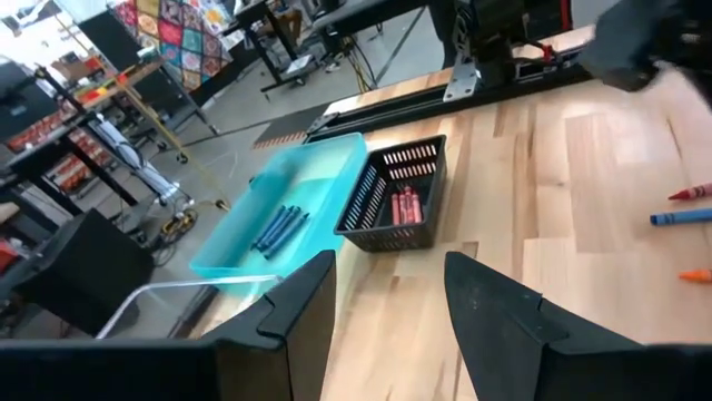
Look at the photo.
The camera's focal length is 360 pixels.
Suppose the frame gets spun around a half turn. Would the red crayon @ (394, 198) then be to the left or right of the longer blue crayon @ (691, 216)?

right

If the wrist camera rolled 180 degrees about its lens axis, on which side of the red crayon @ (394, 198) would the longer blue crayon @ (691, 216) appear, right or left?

left

